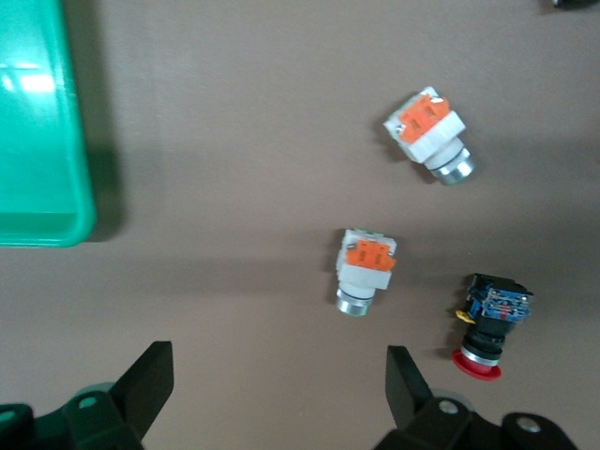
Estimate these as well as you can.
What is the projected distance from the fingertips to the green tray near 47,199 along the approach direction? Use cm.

12.4 cm

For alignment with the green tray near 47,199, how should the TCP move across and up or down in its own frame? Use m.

0.190 m left and 0.075 m up

